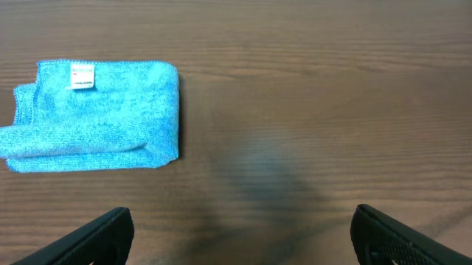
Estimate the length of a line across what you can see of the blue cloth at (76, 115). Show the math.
Physical size ≈ 16.2 cm
Edges: (15, 115), (178, 115)
Apparent size = 178 − 15 = 163 px
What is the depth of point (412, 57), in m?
0.34
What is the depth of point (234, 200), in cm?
21.1
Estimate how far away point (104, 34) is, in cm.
35.9
